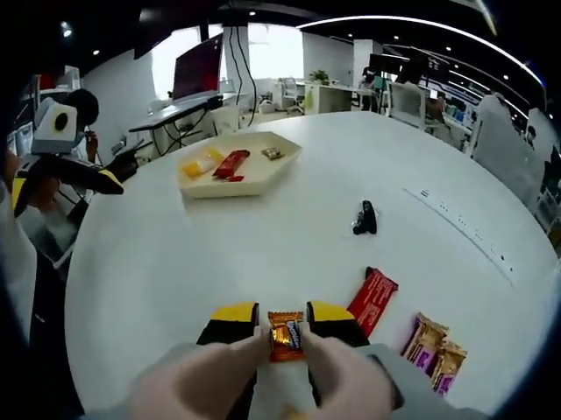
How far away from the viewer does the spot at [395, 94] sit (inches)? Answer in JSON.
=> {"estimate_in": 50.3}
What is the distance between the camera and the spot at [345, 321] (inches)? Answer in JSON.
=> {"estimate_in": 3.2}
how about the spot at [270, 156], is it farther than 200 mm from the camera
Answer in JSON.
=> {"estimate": true}
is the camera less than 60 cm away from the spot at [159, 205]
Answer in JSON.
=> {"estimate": true}
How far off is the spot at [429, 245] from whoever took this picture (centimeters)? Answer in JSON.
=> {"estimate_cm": 17.0}
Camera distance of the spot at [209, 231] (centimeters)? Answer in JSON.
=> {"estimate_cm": 20.1}
